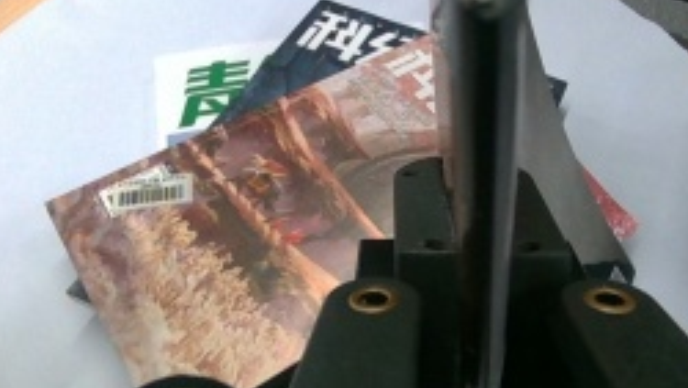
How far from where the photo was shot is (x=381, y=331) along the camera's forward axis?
0.07 meters

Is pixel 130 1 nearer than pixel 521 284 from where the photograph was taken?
No

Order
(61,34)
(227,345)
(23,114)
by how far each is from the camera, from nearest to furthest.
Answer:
(227,345)
(23,114)
(61,34)

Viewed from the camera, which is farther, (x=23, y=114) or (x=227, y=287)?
(x=23, y=114)

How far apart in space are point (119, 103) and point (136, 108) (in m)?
0.01

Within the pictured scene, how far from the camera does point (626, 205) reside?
348mm

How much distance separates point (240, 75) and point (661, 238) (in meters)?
0.28

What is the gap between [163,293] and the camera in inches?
11.48

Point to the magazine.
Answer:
(482, 53)

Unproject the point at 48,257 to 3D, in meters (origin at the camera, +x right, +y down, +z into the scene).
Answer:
(-0.159, 0.035, 0.343)

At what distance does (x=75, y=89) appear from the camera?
42.2 cm

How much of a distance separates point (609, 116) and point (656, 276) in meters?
0.12

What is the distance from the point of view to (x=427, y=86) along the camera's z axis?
1.216ft

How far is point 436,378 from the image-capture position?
8.4 centimetres

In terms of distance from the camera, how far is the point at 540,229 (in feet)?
0.29

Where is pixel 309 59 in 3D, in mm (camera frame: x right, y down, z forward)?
(-21, -88, 399)

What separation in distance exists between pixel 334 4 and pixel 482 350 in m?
0.39

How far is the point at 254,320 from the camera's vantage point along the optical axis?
28.0 cm
